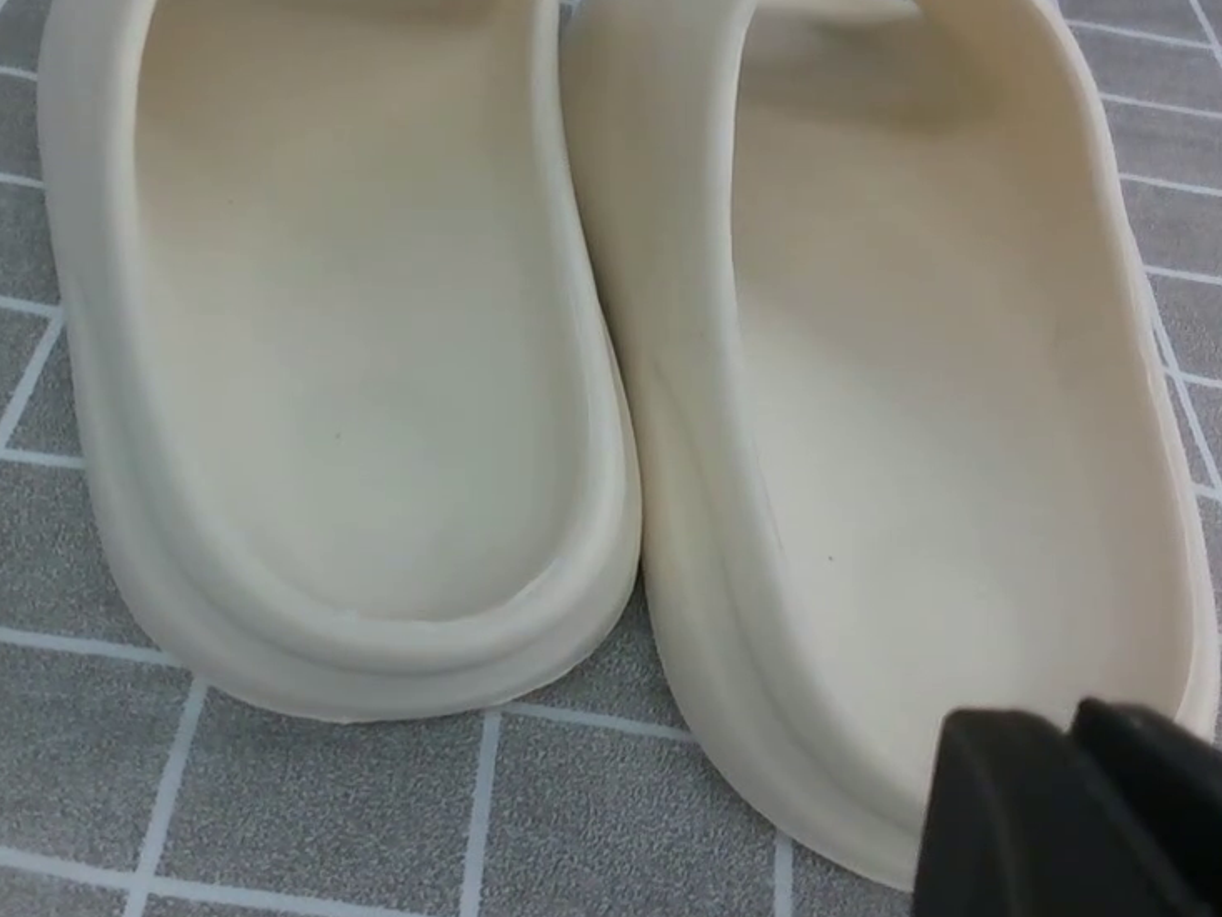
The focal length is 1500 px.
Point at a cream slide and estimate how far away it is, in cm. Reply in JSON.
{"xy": [899, 320], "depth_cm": 30.0}
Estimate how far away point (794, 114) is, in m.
0.320
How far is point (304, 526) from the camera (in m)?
0.241
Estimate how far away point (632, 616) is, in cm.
26.1
